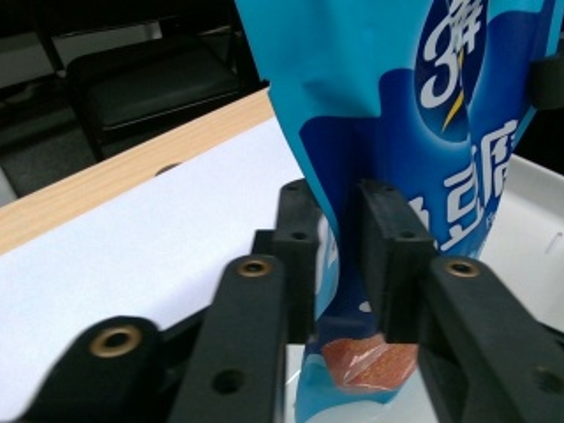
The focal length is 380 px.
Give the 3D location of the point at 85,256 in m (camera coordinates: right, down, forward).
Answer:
(-0.164, 0.038, 0.333)

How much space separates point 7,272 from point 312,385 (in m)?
0.28

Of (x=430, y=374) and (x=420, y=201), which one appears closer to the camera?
(x=430, y=374)

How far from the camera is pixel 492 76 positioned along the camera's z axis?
0.15 metres

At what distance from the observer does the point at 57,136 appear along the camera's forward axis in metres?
1.62

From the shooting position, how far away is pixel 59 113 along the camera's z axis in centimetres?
174.0

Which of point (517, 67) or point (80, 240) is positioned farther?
point (80, 240)

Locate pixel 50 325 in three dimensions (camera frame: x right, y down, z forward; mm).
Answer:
(-167, 83, 289)

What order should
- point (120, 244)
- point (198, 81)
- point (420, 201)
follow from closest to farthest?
point (420, 201) < point (120, 244) < point (198, 81)

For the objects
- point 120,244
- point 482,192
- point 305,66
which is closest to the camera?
point 305,66

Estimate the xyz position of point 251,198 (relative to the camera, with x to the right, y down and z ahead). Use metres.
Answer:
(-0.030, -0.013, 0.382)

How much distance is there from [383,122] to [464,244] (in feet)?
0.29

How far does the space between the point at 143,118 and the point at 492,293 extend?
98.8 cm

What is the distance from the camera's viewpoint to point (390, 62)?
108 mm

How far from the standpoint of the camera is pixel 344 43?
9.3cm

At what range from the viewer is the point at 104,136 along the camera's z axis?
935mm

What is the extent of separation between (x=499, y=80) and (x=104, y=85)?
3.405ft

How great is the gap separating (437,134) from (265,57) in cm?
6.7

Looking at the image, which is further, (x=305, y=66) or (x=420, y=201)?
(x=420, y=201)

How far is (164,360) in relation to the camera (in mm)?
66

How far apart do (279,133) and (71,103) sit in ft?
2.23

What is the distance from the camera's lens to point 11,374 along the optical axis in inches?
10.40

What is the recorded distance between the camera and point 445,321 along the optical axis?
0.07m
